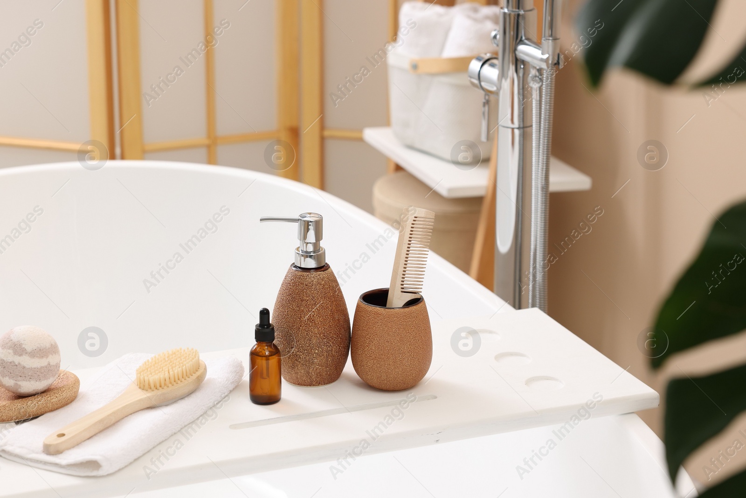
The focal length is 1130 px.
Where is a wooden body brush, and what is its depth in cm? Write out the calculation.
Location: (136, 396)
Opposite edges: (44, 451), (201, 360)
Apparent span = √((201 − 44)² + (451 − 360)²) = 181 px
True span ≈ 18.0 cm
Depth = focal length × true span ÷ apparent span = 1130 × 18.0 ÷ 181 = 112.4 cm
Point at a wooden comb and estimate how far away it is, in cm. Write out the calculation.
Location: (410, 256)
Opposite edges: (399, 307), (421, 208)
Apparent span = √((421 − 399)² + (307 − 208)²) = 101 px
True span ≈ 10.3 cm
Depth = focal length × true span ÷ apparent span = 1130 × 10.3 ÷ 101 = 115.2 cm
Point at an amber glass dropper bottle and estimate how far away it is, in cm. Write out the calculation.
Location: (265, 363)
Opposite edges: (265, 307), (265, 404)
Apparent span = 404 − 307 = 97 px
True span ≈ 9.7 cm
Depth = focal length × true span ÷ apparent span = 1130 × 9.7 ÷ 97 = 113.0 cm
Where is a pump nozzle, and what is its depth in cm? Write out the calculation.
Location: (307, 239)
Opposite edges: (296, 217), (320, 266)
Apparent span = √((320 − 296)² + (266 − 217)²) = 55 px
True span ≈ 5.6 cm
Depth = focal length × true span ÷ apparent span = 1130 × 5.6 ÷ 55 = 115.1 cm
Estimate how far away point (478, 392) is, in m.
1.175
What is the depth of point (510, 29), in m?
1.610
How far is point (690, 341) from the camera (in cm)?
56.0
